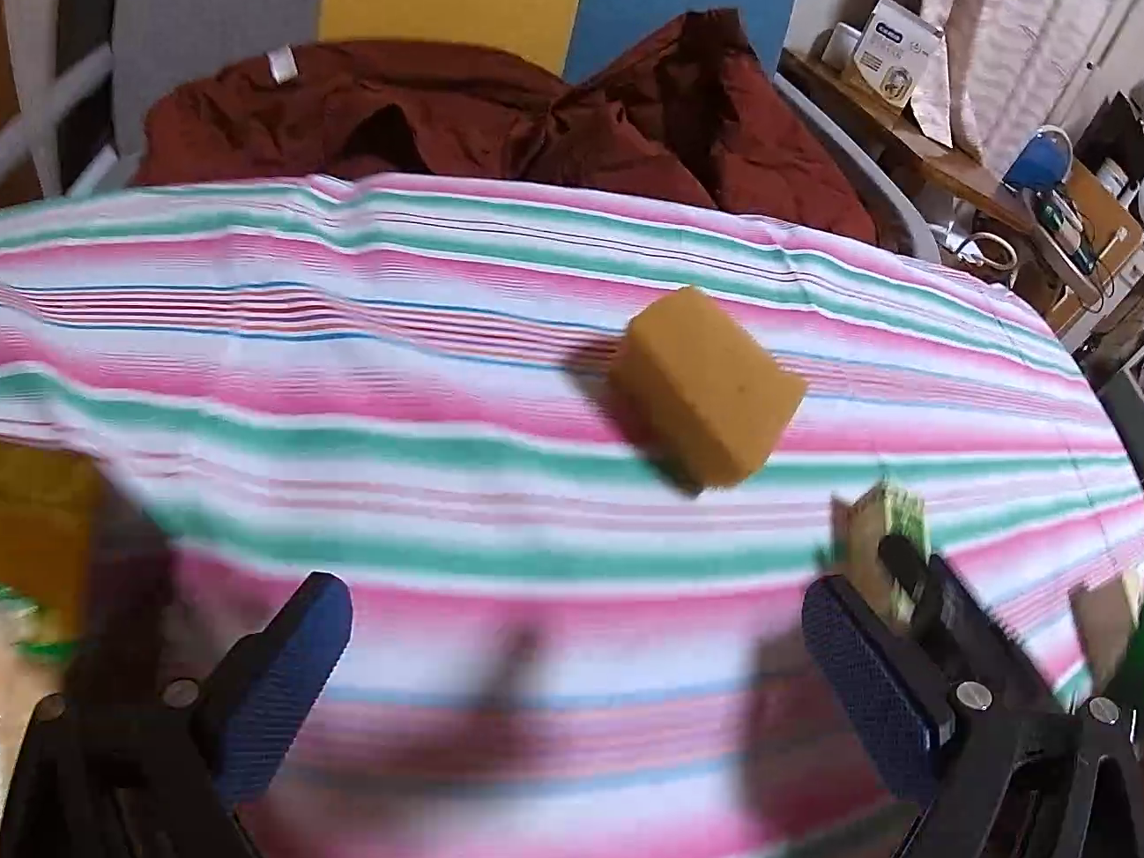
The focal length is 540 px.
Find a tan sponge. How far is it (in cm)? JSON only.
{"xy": [708, 402], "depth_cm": 21.2}
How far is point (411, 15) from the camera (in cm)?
58.3
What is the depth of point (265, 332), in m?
0.222
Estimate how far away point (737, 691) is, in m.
0.185
